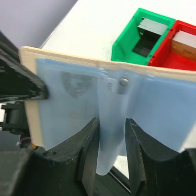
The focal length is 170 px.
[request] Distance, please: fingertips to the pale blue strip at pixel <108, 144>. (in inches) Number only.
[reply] 0.8
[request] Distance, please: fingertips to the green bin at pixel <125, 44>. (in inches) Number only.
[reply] 16.6
